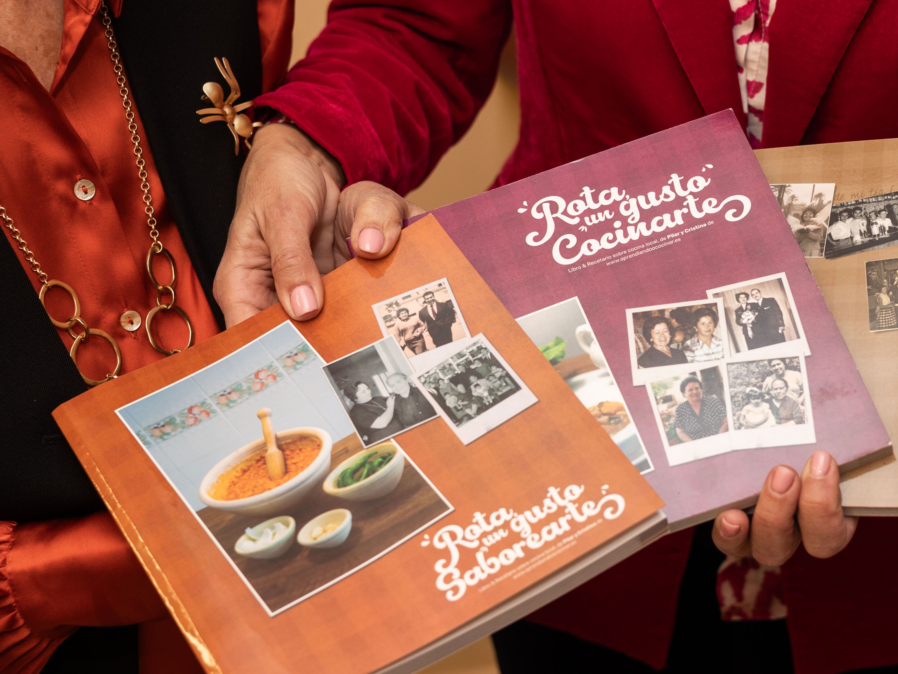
[INFO] depth of the gold chain necklace at <19, 239>: 60.6 cm
[INFO] physical length of the purple book cover at <676, 313>: 21.3 cm
[INFO] the orange book cover at <357, 483> / the purple book cover at <676, 313> distance: 17.8 cm
